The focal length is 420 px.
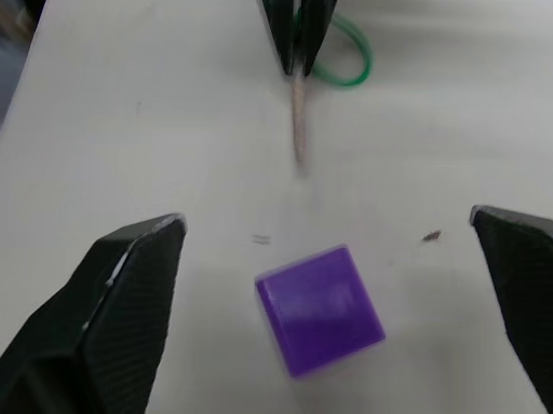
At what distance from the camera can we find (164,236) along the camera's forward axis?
3.53 inches

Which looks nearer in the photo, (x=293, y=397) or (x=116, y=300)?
(x=116, y=300)

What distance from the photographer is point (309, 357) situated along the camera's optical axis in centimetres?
10.1

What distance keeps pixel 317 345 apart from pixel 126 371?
4.8 centimetres

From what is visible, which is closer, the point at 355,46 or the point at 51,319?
the point at 51,319

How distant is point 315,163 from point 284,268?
0.04 m

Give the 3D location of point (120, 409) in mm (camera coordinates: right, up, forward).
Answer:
(-24, -31, 67)

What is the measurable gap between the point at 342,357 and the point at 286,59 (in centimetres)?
9.6

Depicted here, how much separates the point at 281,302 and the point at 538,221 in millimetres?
60

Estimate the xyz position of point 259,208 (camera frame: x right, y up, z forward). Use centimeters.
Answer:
(-0.5, 0.0, 13.1)

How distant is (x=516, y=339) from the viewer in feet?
0.28

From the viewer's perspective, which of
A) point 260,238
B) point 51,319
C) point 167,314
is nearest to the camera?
point 51,319

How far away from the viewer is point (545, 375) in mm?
74

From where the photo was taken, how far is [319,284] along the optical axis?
111mm

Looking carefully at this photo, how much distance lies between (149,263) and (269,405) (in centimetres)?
4.7

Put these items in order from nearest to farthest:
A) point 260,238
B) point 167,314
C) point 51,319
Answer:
point 51,319 → point 167,314 → point 260,238

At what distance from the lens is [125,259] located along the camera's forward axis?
0.07 m

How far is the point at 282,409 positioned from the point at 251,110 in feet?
0.31

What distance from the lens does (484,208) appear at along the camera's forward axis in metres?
0.10

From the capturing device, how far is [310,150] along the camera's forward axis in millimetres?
141

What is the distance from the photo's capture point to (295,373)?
100 millimetres

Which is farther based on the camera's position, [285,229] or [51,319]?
[285,229]

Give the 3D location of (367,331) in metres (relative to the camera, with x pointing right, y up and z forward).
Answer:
(0.022, -0.030, 0.103)
